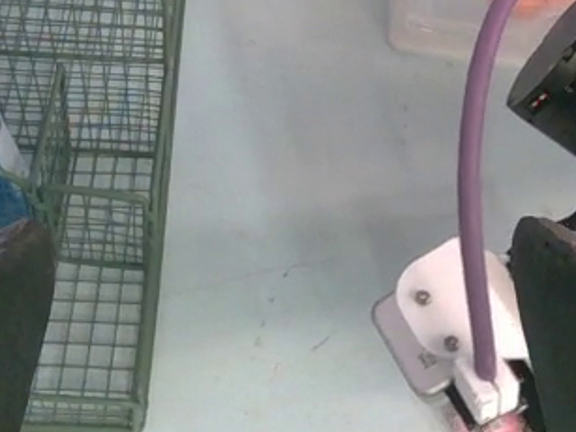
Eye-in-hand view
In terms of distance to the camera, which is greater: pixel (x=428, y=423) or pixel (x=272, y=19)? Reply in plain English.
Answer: Pixel (x=272, y=19) is the farther one.
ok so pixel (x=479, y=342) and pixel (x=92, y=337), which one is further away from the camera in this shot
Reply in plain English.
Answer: Probably pixel (x=92, y=337).
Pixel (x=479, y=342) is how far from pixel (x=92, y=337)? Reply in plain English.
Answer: My estimate is 24 centimetres.
